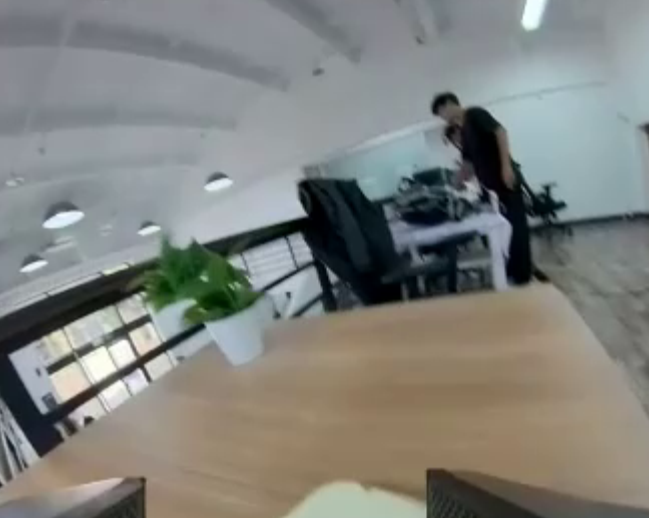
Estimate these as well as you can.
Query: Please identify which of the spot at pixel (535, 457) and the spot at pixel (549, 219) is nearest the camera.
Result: The spot at pixel (535, 457).
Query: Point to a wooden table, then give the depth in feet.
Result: (457, 389), 1.0 feet
